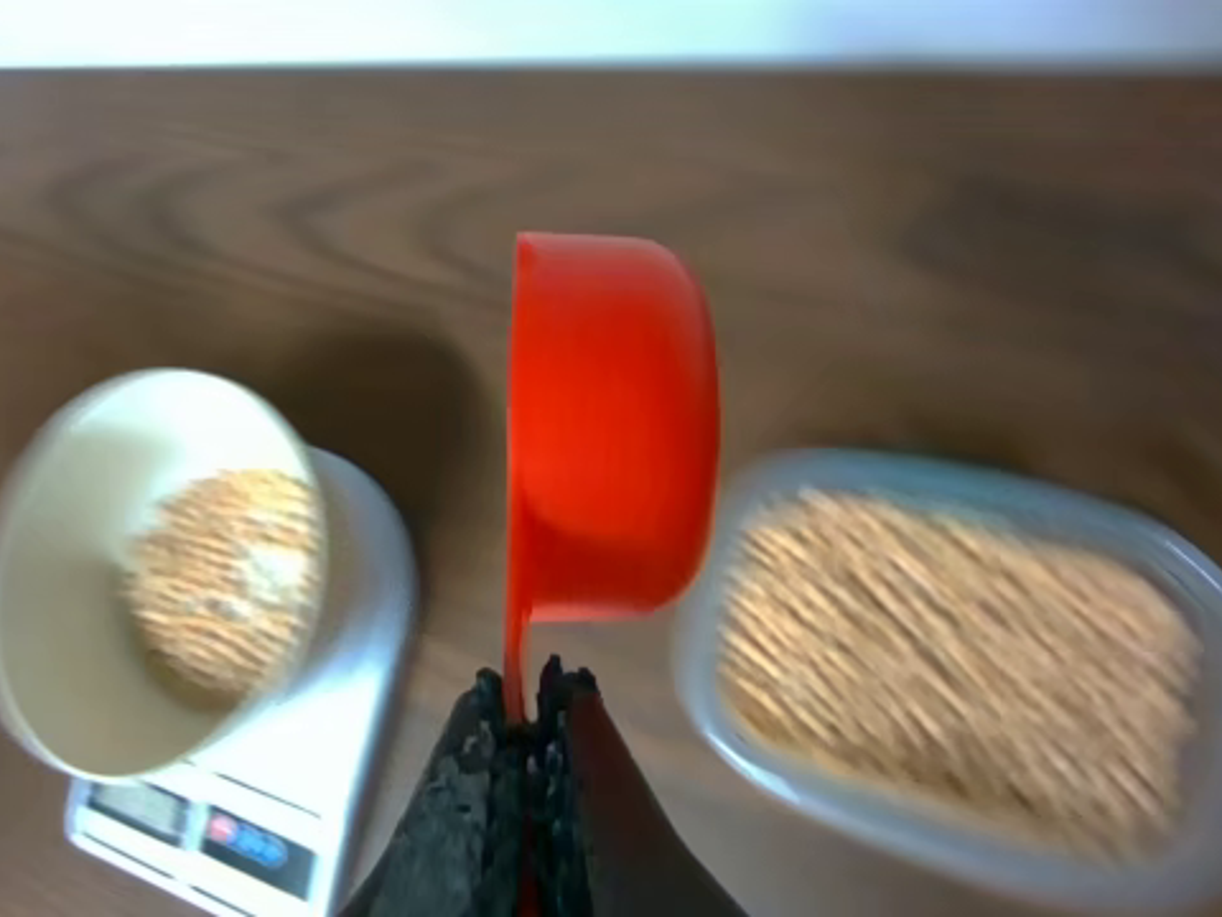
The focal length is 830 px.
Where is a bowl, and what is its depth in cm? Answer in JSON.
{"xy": [1187, 869], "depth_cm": 23.2}
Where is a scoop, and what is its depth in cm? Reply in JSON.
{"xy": [609, 368], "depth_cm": 9.8}
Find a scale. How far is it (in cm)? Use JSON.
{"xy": [225, 829], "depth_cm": 38.6}
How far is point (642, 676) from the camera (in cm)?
36.0
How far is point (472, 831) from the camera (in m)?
0.068
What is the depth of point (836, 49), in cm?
39.6
